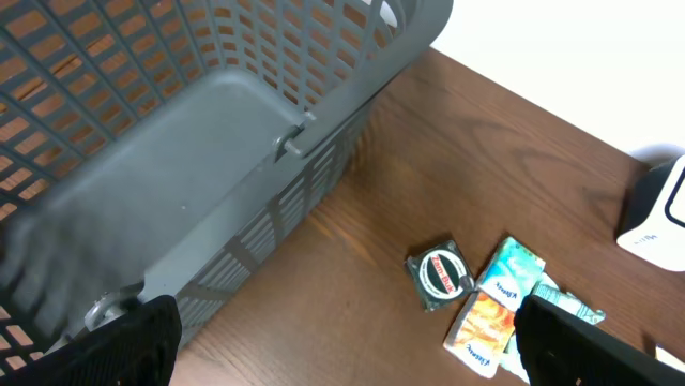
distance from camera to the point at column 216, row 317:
0.384 metres.
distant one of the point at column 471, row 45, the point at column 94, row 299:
The point at column 471, row 45.
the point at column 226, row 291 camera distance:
0.315 metres.
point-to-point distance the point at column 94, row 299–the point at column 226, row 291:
0.163 metres.
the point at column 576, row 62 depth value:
0.453 metres.
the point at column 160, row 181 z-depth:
0.411 metres.
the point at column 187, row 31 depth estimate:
0.391 metres.
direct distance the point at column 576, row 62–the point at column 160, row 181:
0.549 metres.
